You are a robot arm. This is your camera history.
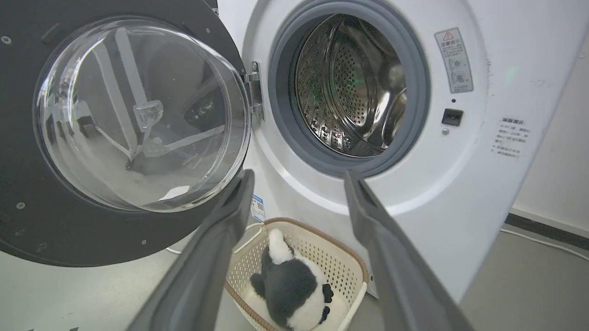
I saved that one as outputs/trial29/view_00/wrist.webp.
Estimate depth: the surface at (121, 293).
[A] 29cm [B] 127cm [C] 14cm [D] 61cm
[D] 61cm
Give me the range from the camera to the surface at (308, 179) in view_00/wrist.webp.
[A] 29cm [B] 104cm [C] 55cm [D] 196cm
[C] 55cm
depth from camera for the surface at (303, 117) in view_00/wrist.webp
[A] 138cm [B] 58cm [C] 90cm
[B] 58cm
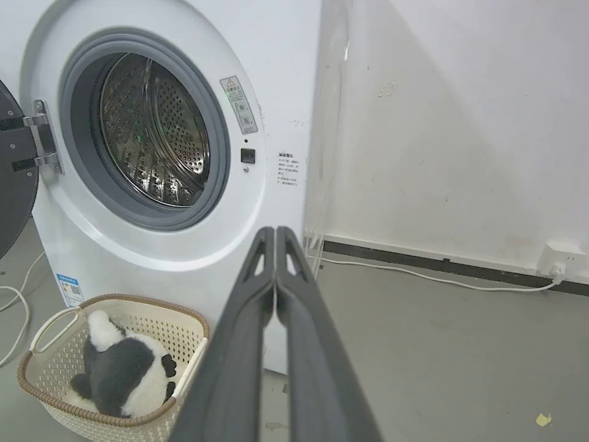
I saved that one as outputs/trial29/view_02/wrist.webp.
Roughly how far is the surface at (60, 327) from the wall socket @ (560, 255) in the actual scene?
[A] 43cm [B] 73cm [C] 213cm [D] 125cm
[D] 125cm
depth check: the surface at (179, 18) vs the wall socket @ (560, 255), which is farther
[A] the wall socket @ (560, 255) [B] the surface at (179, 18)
[A] the wall socket @ (560, 255)
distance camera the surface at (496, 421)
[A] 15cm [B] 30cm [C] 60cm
[C] 60cm
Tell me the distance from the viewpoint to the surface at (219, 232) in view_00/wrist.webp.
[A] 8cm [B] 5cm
[A] 8cm
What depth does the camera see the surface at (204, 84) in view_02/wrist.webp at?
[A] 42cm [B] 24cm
[A] 42cm
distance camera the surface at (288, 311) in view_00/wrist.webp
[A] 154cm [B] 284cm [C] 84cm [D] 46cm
[D] 46cm
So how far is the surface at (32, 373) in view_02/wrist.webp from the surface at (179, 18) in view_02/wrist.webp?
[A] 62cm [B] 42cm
[A] 62cm
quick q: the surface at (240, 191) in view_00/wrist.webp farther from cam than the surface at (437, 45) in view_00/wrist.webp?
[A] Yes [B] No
[B] No
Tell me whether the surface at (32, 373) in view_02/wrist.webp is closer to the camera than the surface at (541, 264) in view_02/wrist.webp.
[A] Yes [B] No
[A] Yes
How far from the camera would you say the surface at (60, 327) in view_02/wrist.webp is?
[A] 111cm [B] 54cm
[B] 54cm
